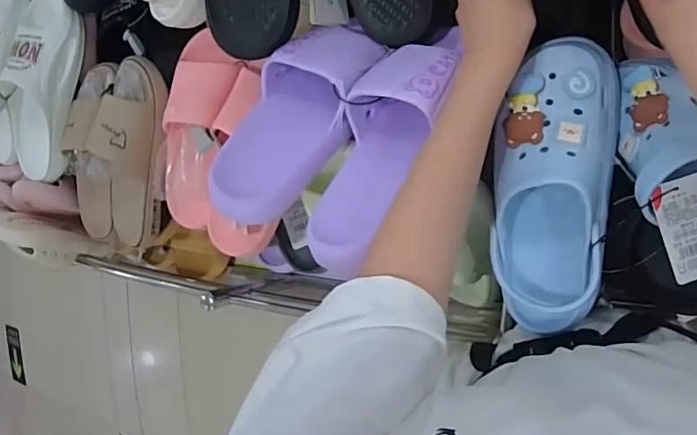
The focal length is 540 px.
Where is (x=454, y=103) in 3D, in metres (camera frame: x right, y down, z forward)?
(0.074, -0.081, 0.372)

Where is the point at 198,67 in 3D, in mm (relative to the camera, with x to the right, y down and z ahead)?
(-184, -171, 610)

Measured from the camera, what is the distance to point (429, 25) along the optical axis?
18.74 inches

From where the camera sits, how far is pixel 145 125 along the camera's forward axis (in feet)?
2.11

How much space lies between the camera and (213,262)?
785mm

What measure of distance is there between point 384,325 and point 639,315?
293 mm

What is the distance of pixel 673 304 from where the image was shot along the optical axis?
0.43 m

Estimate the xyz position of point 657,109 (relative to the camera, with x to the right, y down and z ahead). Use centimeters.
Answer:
(24.9, -8.8, 38.1)

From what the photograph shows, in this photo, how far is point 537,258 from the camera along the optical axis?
17.12 inches

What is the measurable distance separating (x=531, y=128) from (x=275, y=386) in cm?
26.7

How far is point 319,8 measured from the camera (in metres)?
0.51

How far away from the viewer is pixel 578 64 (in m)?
0.38

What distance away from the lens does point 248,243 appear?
60.8cm

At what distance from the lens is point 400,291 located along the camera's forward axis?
33.7 centimetres
